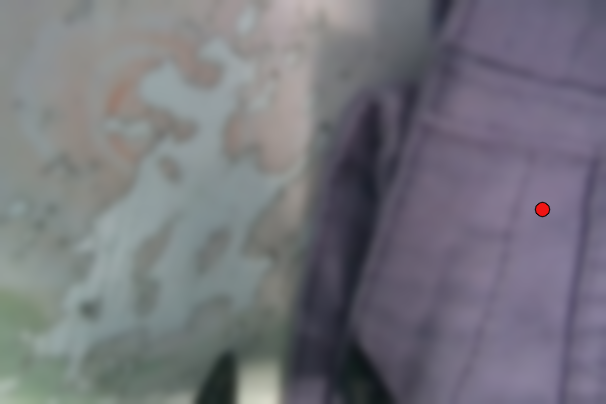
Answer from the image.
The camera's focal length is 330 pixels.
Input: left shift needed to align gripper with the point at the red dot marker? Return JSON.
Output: {"answer": false}
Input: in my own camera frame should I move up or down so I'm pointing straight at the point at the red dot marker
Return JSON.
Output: {"answer": "up"}
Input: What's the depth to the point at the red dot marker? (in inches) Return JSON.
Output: {"answer_in": 3.1}
